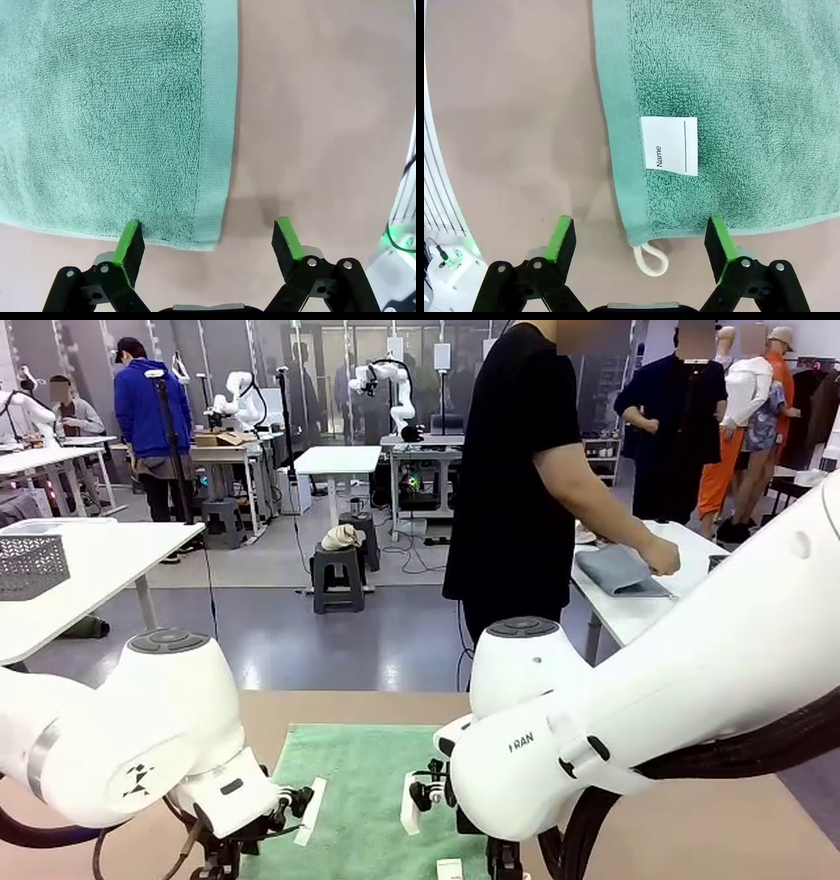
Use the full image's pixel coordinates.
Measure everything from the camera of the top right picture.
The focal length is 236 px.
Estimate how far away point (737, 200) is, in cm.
14.2
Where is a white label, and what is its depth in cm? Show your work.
Location: (669, 145)
Edges: (643, 146), (697, 146)
Apparent size = 697 - 643 = 54 px
True size ~ 3.0 cm
Distance = focal length * true size / apparent size = 236 * 3.0 / 54 = 13.1 cm
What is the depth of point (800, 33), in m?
0.100
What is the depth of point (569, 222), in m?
0.120
